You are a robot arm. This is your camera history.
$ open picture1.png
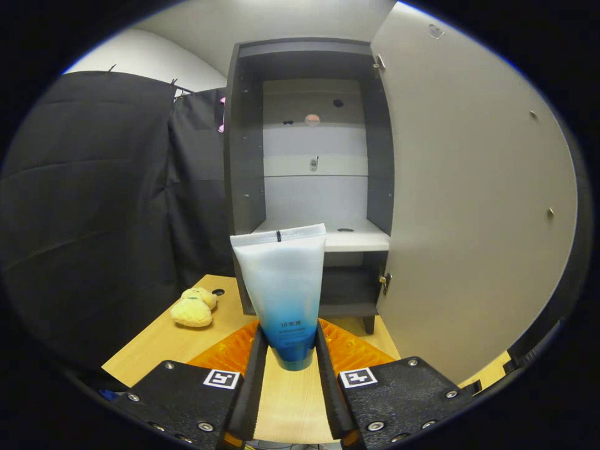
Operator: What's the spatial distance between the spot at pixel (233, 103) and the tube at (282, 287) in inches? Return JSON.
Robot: {"result_in": 17.7}
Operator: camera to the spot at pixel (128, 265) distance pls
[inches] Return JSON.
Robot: {"result_in": 25.6}
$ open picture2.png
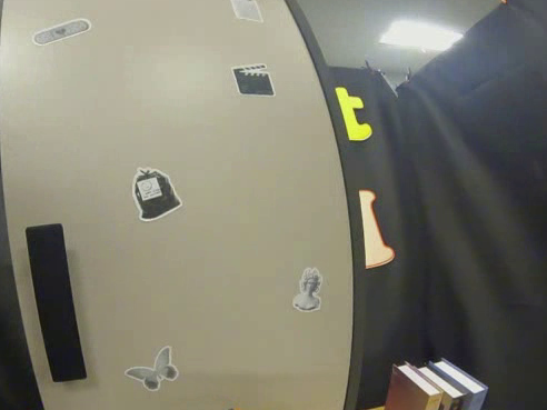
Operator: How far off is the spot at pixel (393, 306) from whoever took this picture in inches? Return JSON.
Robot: {"result_in": 44.0}
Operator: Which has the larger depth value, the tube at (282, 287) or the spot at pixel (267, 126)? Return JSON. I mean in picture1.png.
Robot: {"result": "spot at pixel (267, 126)"}
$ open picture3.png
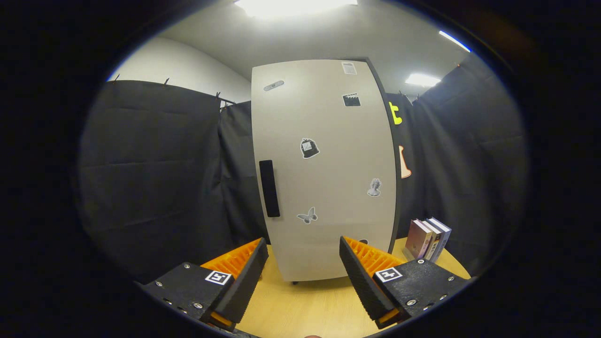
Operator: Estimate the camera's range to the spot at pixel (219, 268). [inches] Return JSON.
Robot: {"result_in": 3.1}
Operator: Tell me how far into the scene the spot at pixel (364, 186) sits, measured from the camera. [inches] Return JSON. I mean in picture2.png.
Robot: {"result_in": 48.9}
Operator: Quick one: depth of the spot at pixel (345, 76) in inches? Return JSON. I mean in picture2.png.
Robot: {"result_in": 55.5}
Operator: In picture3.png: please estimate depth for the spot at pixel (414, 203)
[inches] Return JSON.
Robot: {"result_in": 36.4}
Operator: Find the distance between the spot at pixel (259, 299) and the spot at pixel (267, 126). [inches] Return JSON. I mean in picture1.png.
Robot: {"result_in": 26.3}
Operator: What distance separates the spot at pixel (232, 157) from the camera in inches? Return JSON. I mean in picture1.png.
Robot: {"result_in": 15.2}
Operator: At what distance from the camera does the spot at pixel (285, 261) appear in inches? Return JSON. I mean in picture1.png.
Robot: {"result_in": 3.6}
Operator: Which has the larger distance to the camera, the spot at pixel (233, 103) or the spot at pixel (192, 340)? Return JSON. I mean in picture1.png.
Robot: {"result": "spot at pixel (192, 340)"}
